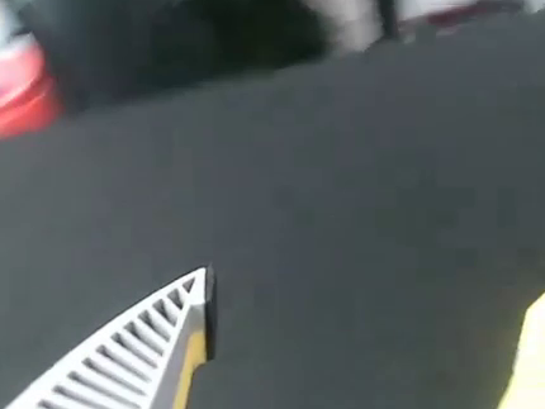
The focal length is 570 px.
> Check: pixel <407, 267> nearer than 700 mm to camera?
yes
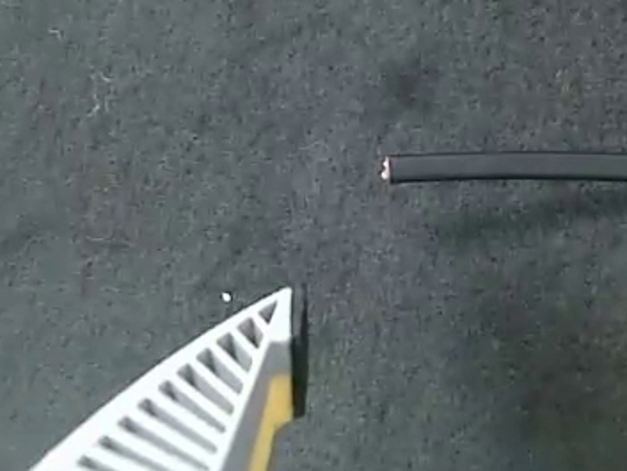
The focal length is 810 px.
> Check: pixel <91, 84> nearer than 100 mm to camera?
no
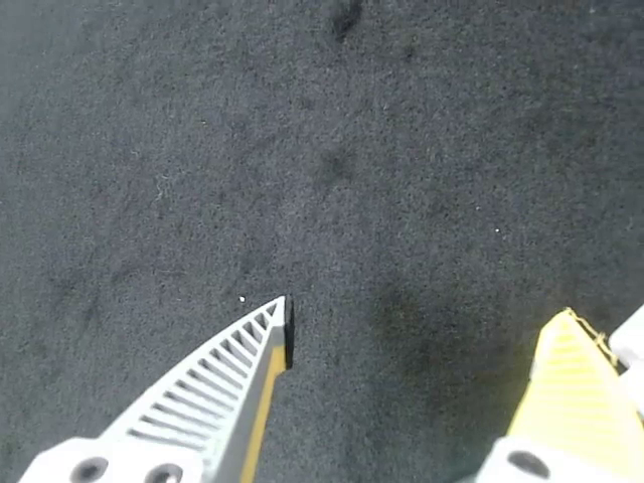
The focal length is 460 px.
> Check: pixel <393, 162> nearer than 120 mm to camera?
no
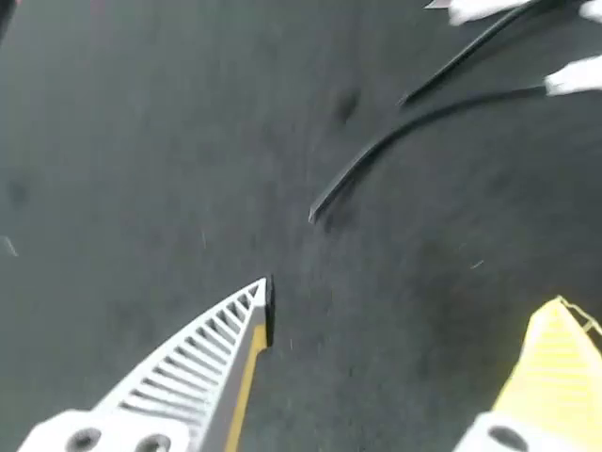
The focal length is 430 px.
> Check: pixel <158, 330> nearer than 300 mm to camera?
yes
